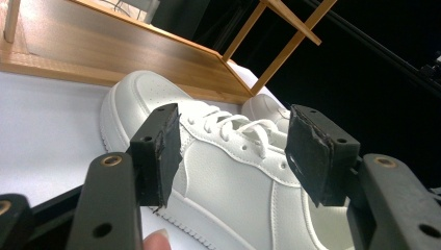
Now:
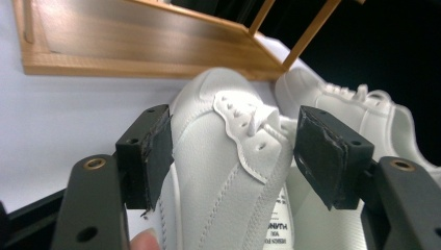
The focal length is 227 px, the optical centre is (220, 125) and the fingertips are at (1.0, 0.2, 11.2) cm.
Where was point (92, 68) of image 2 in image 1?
[69, 73]
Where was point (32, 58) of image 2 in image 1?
[10, 57]
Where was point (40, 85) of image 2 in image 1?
[16, 83]
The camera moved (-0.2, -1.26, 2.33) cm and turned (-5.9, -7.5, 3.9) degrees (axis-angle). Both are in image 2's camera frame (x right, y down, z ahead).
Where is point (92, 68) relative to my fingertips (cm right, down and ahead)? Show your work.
In image 1: (69, 73)
Lens distortion: small
Corrected for the turn = (69, 73) rotated by (5.9, 7.5, -3.9) degrees = (102, 62)
Shift in x = 102 − 92 = 10 px
Pixels from centre = 102 − 220 = -118 px
Depth = (focal length × move right − pixels from centre × move ahead) / shift = (227 × (-0.2) − (-118) × 2.33) / 10 = (-45.4 − (-274.94)) / 10 = 229.54 / 10 = 23.0 cm
Right of the camera ≈ -13.2 cm
Down from the camera ≈ -5.8 cm
From the fingertips = (right, down, depth) − fingertips = (-13.2, -5.8, 23.0) − (1.0, 0.2, 11.2) = (-14.2, -6.0, 11.8) cm
Between the fingers? no
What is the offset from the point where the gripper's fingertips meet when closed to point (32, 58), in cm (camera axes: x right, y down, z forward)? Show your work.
In image 1: (10, 57)
Lens distortion: small
Corrected for the turn = (10, 57) rotated by (5.9, 7.5, -3.9) degrees = (50, 52)
Shift in x = 50 − 32 = 18 px
Pixels from centre = 50 − 220 = -170 px
Depth = (focal length × move right − pixels from centre × move ahead) / shift = (227 × (-0.2) − (-170) × 2.33) / 18 = (-45.4 − (-396.1)) / 18 = 350.7 / 18 = 19.5 cm
Right of the camera ≈ -16.4 cm
Down from the camera ≈ -5.8 cm
From the fingertips = (right, down, depth) − fingertips = (-16.4, -5.8, 19.5) − (1.0, 0.2, 11.2) = (-17.4, -6.0, 8.3) cm
Between the fingers? no
